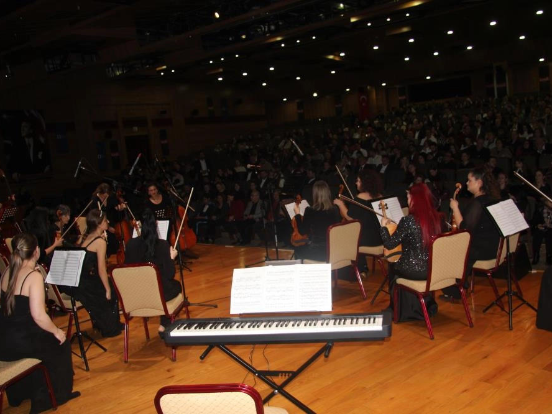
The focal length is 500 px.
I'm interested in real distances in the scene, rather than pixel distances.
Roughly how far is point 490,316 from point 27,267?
12.2 ft

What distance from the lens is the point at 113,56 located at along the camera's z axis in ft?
41.8

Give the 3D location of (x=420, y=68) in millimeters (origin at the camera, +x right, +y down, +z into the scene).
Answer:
(5825, -5574, 20317)

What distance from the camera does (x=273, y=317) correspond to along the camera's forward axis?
9.23ft

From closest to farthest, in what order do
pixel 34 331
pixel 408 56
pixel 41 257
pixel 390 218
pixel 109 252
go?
pixel 34 331, pixel 390 218, pixel 41 257, pixel 109 252, pixel 408 56

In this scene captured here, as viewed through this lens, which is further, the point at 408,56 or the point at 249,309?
the point at 408,56

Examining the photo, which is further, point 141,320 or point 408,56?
point 408,56

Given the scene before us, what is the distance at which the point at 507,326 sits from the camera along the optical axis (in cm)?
417

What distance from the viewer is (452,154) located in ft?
32.5

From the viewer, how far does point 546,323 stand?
395 cm

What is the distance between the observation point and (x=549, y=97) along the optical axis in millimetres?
14782

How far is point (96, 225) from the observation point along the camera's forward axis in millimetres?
4722

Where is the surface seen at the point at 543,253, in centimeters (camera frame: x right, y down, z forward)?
(336, 59, 632)

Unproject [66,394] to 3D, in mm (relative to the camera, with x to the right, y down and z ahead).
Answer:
(-1506, 1349, 3634)

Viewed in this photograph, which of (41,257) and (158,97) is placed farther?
(158,97)

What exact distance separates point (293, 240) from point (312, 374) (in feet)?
8.45

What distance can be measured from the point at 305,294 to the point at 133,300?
78.2 inches

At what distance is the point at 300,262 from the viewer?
3.19m

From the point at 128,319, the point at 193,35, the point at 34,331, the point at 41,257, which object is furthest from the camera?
the point at 193,35

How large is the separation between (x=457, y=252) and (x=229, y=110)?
1906 centimetres

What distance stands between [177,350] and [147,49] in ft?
28.2

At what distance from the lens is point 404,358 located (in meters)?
3.76

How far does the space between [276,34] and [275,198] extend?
4004 millimetres
